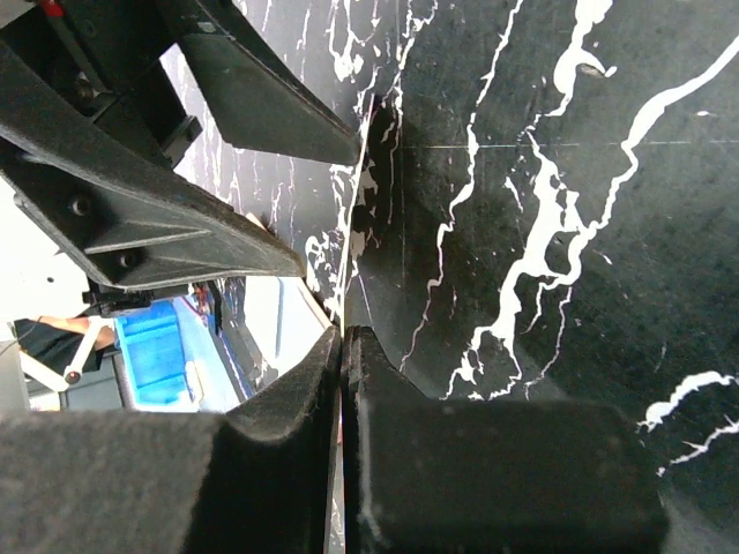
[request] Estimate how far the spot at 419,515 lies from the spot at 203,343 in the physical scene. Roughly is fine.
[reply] 73 cm
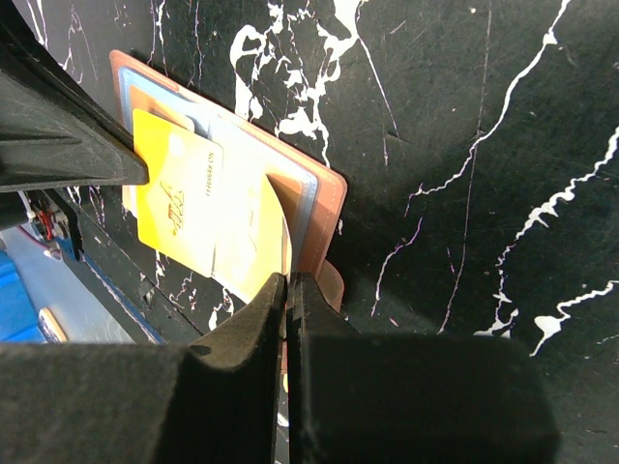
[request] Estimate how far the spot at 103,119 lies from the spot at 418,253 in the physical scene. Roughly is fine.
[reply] 16 cm
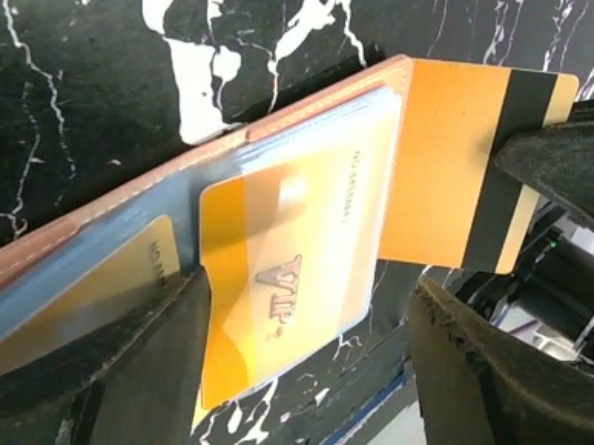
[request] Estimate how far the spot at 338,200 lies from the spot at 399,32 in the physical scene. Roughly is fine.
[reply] 5 cm
